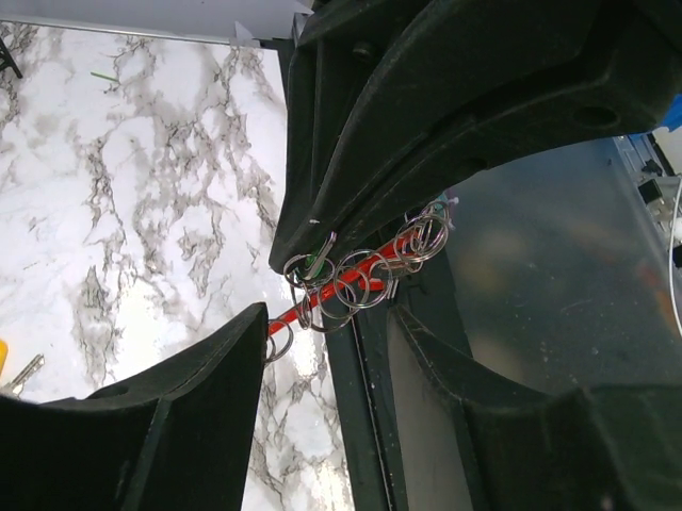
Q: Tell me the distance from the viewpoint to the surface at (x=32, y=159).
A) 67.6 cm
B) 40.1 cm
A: B
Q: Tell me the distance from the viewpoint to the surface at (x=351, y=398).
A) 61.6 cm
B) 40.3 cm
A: B
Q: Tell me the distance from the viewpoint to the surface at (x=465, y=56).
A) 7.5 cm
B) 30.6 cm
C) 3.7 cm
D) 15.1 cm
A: A
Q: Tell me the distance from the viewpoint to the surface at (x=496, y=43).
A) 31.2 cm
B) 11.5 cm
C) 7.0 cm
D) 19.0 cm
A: C
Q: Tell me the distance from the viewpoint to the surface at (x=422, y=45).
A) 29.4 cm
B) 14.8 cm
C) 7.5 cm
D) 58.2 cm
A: C
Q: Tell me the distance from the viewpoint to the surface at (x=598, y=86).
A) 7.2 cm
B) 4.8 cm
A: A
